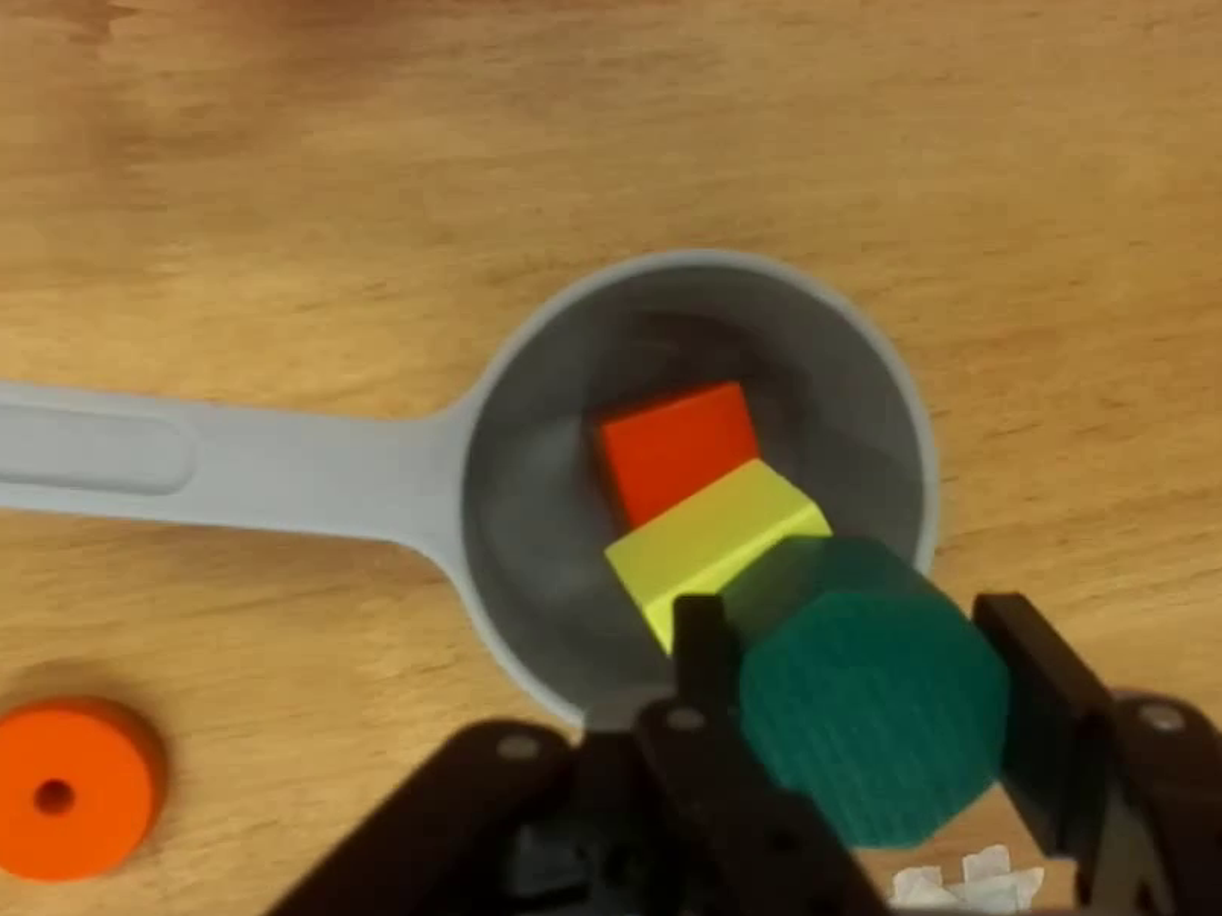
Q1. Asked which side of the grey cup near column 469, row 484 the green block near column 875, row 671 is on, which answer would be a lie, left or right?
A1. left

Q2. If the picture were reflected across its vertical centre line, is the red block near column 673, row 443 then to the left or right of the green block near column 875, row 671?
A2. right

